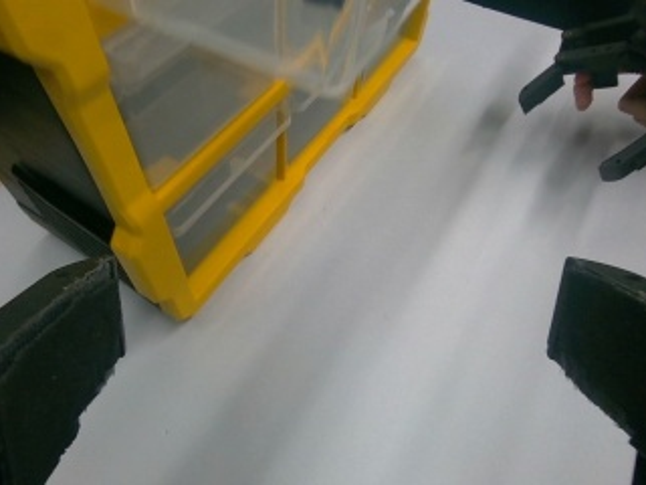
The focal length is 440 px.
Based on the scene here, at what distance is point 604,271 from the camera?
8.3 centimetres

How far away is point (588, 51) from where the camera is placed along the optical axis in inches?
14.42

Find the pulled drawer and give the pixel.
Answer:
(273, 41)

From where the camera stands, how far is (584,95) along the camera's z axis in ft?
1.263

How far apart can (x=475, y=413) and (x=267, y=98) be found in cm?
23.8

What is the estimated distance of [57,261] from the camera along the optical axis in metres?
0.322

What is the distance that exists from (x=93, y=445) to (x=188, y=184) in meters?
0.170

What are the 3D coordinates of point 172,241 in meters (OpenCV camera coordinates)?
(-0.082, -0.001, 0.233)

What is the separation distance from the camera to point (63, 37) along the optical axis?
4.93 inches

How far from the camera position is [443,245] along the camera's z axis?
361mm

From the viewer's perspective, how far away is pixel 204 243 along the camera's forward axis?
0.951 ft

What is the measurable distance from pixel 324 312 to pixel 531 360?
147 millimetres

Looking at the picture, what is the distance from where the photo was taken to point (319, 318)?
12.45 inches

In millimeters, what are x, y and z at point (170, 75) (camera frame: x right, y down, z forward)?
(-64, -70, 180)

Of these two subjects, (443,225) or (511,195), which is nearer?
(443,225)

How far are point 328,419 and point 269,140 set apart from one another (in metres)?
0.182

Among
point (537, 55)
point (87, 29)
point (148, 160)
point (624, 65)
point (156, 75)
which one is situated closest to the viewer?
point (87, 29)

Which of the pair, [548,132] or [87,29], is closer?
[87,29]
